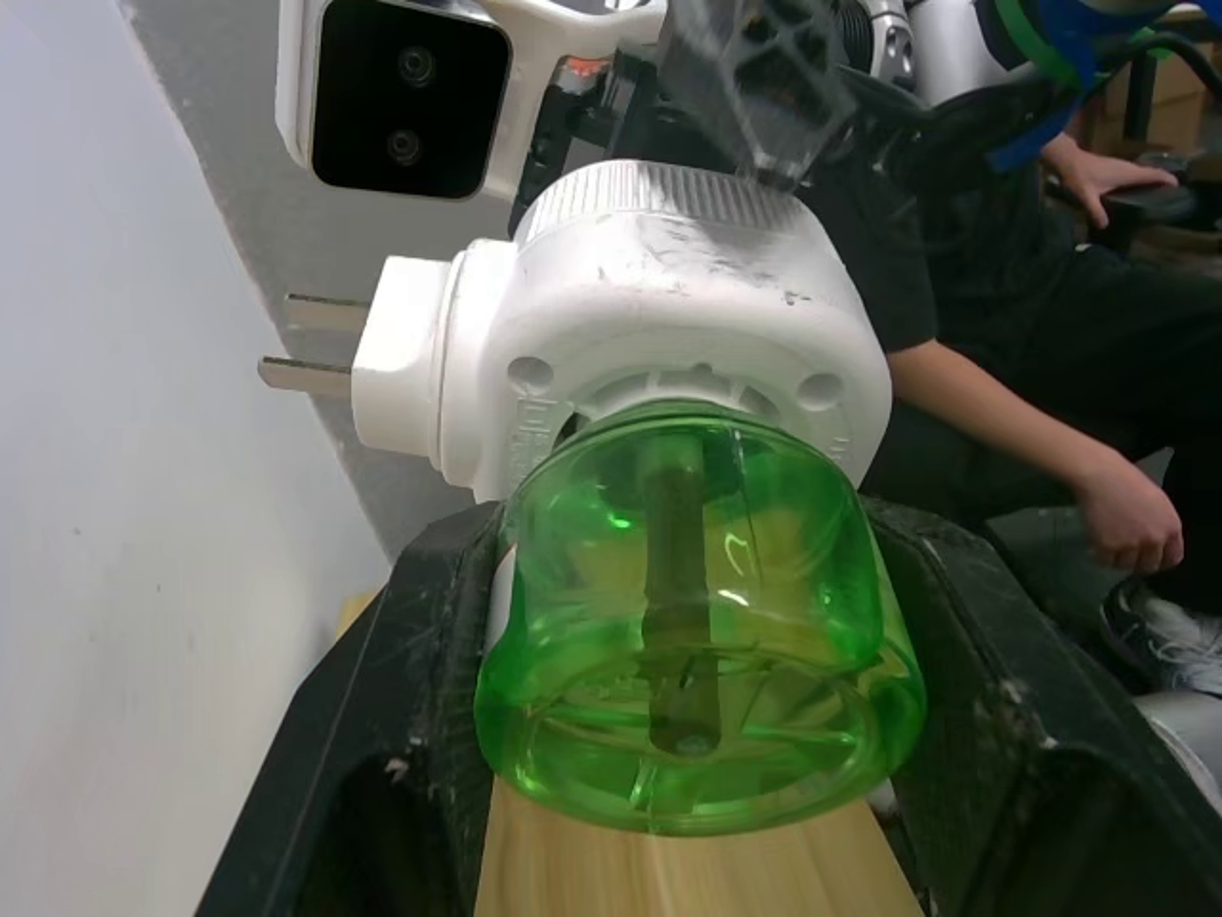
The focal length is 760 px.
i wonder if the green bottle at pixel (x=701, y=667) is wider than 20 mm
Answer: yes
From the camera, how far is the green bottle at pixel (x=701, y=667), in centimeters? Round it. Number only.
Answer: 7
